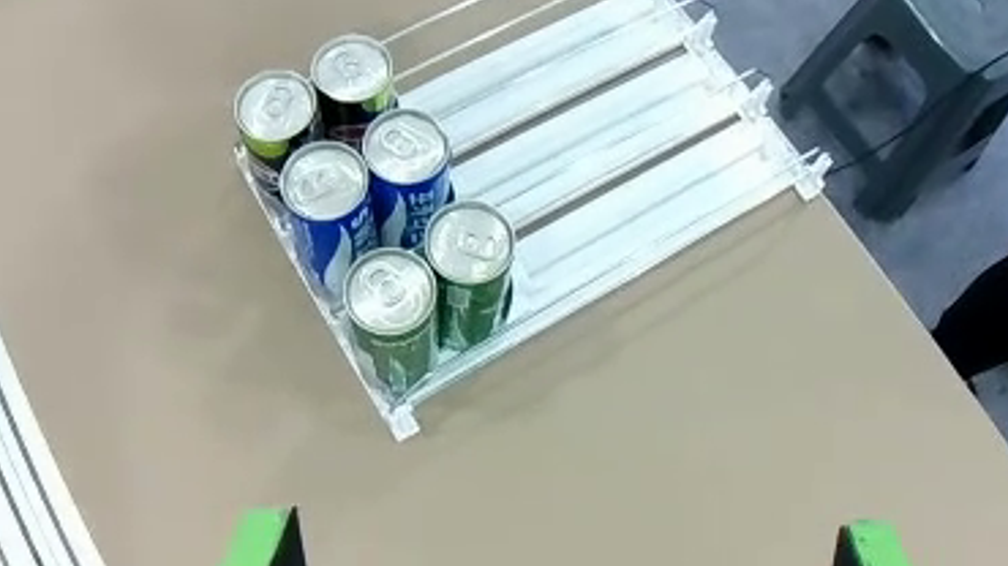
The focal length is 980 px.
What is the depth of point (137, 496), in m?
0.612
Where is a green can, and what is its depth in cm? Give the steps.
Pixel: (472, 243)
Edges: (437, 276), (510, 276)
Span in pixels = 510 − 437 = 73 px
Real span ≈ 4.2 cm
Depth = focal length × real span / span in pixels = 980 × 4.2 / 73 = 56.4 cm
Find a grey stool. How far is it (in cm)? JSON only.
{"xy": [949, 9], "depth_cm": 146.5}
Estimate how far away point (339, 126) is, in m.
0.628
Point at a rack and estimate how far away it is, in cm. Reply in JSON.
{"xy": [603, 126], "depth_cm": 74.7}
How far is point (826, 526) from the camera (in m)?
0.649
